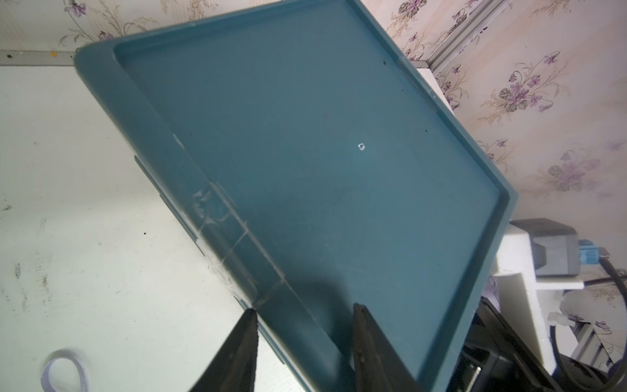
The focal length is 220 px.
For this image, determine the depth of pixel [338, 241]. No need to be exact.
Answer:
~0.12 metres
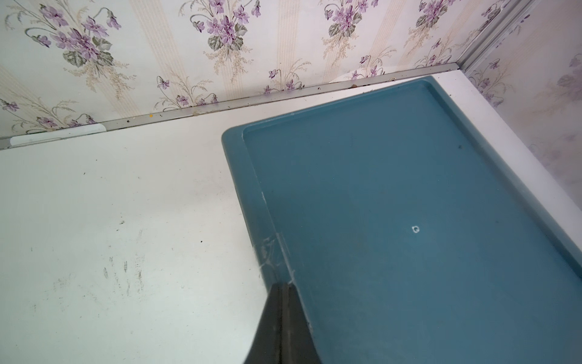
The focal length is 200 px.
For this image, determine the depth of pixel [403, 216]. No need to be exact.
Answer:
~0.14 metres
